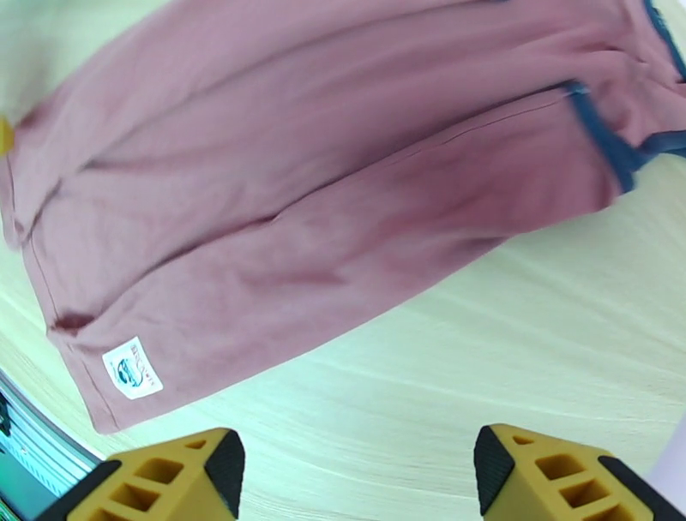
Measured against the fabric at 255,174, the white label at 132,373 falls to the left in the image.
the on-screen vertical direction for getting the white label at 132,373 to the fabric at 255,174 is up
